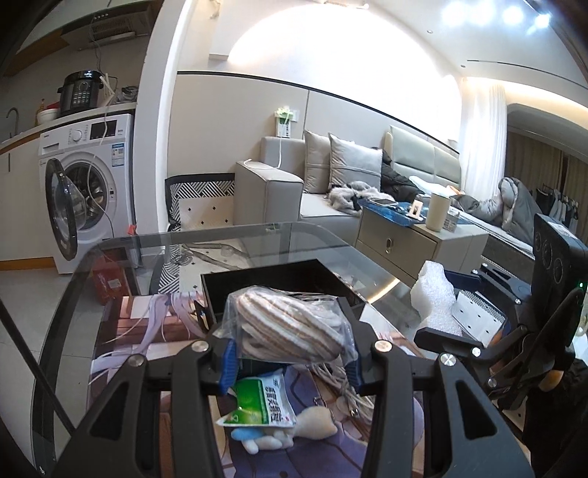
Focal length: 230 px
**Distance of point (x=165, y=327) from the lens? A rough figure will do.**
The camera is separated from point (x=165, y=327) by 26 centimetres.

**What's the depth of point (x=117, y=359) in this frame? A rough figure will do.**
Point (x=117, y=359) has a depth from the camera of 19 centimetres.

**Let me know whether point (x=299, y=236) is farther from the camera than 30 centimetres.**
Yes.

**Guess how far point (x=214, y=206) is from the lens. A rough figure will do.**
Point (x=214, y=206) sits 166 centimetres from the camera.

